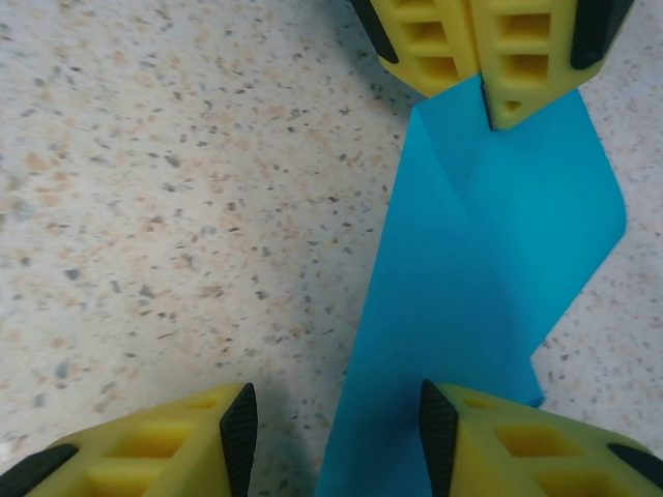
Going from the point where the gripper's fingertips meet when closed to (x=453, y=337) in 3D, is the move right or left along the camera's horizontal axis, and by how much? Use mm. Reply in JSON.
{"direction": "right", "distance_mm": 31}

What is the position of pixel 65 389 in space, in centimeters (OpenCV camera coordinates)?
(-6.3, 3.3, 9.5)

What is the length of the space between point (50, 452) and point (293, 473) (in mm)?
65

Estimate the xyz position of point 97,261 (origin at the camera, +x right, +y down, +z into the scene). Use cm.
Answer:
(-6.0, 0.2, 10.3)

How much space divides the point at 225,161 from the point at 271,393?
0.068m

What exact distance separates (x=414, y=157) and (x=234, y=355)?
2.74 inches

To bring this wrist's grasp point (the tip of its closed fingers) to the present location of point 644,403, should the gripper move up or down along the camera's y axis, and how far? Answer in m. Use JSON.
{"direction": "down", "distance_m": 0.025}

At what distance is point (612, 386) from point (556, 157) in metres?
0.091

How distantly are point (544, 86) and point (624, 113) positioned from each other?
0.455 ft

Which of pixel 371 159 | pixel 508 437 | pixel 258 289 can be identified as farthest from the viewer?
pixel 371 159

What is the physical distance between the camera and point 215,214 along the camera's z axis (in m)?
0.116

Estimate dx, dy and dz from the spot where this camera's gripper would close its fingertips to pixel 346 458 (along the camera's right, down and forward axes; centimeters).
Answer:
(0.2, 1.4, 0.2)

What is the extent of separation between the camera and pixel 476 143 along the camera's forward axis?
11.2 centimetres

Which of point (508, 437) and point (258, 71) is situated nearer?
point (508, 437)

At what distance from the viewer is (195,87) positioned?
0.122 metres

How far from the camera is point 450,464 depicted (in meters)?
0.072

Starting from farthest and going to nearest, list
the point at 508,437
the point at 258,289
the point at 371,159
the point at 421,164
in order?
the point at 371,159
the point at 258,289
the point at 421,164
the point at 508,437

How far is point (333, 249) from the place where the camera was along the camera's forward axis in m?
0.126

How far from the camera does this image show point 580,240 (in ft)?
0.492

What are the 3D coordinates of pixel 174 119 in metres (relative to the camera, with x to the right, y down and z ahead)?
(-0.046, -0.039, 0.118)

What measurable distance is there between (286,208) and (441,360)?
62mm

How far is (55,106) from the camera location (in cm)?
10.7

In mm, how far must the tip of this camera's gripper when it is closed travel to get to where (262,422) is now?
28

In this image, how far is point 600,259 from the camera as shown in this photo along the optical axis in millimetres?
159

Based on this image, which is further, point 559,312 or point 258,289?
point 559,312

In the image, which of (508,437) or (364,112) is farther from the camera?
(364,112)

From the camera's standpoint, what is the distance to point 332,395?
11.7cm
